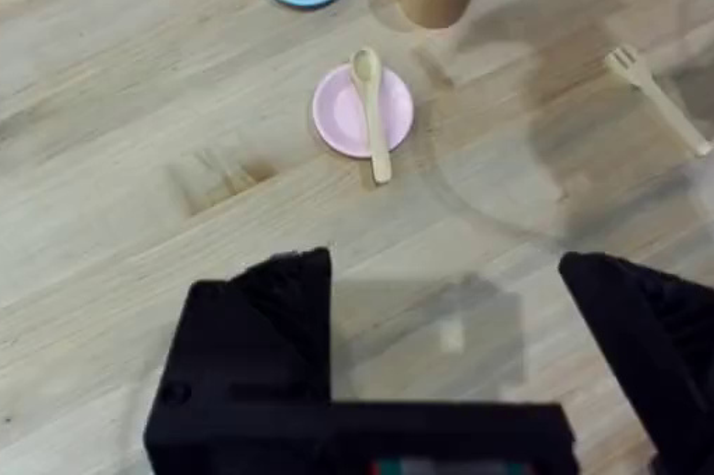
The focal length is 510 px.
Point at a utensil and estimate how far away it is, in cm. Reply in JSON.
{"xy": [623, 60], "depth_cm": 42.5}
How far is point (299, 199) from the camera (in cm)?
39.9
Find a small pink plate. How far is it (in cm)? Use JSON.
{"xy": [338, 112], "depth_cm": 40.7}
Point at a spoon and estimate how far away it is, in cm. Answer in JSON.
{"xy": [366, 64], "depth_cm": 40.3}
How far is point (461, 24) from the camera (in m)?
0.429
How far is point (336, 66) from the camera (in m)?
0.419
